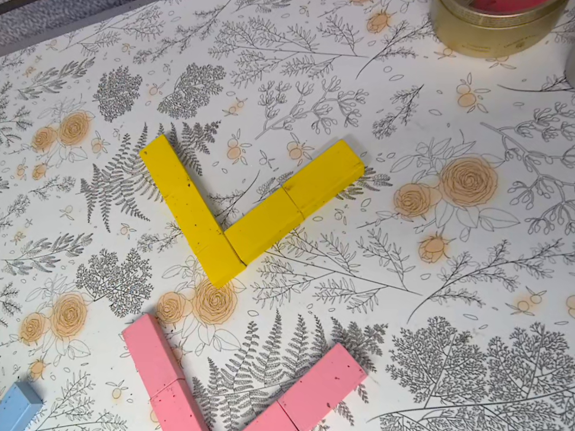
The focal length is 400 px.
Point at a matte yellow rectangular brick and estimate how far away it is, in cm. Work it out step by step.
Location: (272, 219)
Opposite edges: (234, 249), (293, 202)
Apparent size = √((293 − 234)² + (249 − 202)²) = 75 px
True size ≈ 6.1 cm
Distance = focal length × true size / apparent size = 400 × 6.1 / 75 = 32.5 cm
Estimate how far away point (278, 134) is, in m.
0.365
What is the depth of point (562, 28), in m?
0.315
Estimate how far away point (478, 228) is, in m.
0.296
